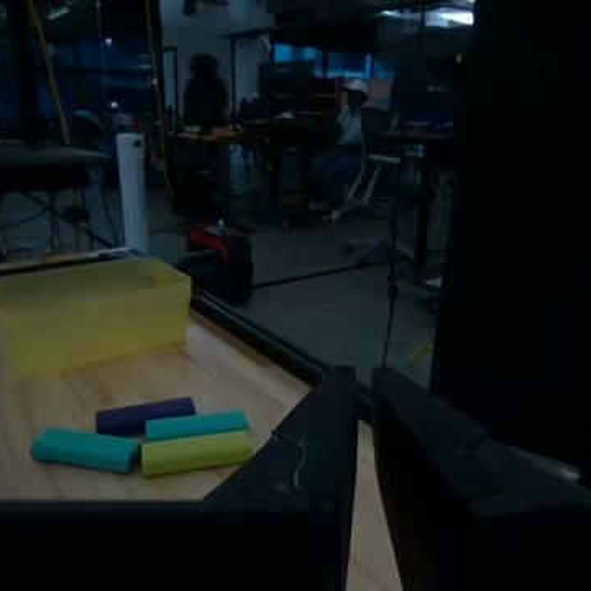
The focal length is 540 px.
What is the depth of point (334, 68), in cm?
474.0
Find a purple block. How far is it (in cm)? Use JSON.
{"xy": [120, 421], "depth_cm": 40.5}
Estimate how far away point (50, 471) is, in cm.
36.5
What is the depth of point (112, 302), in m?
0.512
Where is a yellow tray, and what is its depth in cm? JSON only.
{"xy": [91, 312], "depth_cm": 50.2}
